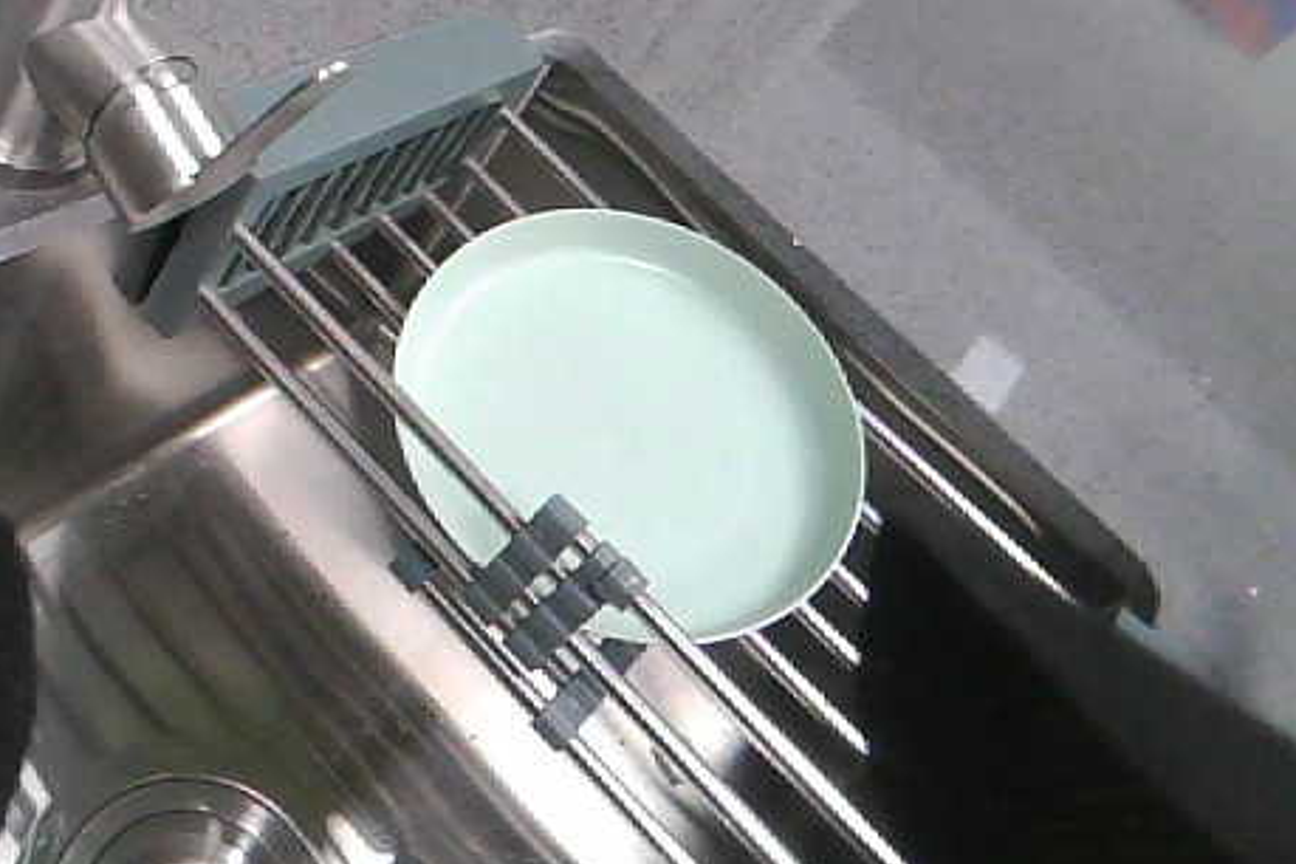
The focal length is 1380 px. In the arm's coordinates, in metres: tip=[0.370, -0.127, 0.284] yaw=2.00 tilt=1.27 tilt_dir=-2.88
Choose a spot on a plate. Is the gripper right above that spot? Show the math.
Plate: at (631, 413)
Spot straight below the gripper: below the picture
Offset right in the picture ≈ 0.216 m
Offset up in the picture ≈ 0.301 m
Picture right, in the arm's axes = (cos(yaw), sin(yaw)) = (cos(2.00), sin(2.00)) = (-0.416, 0.909)
Picture up, in the arm's axes = (-sin(yaw), cos(yaw)) = (-0.909, -0.416)
Move = offset right × picture right + offset up × picture up = 0.216 × (-0.416, 0.909) + 0.301 × (-0.909, -0.416) = (-0.363, 0.071) m
New position = tip + move = (0.370, -0.127) + (-0.363, 0.071) = (0.007, -0.056) m
Length of the move = √((-0.363)² + 0.071²) = 0.370 m
Lined up (within 0.02 m)? 0.370 ≥ 0.02, so no
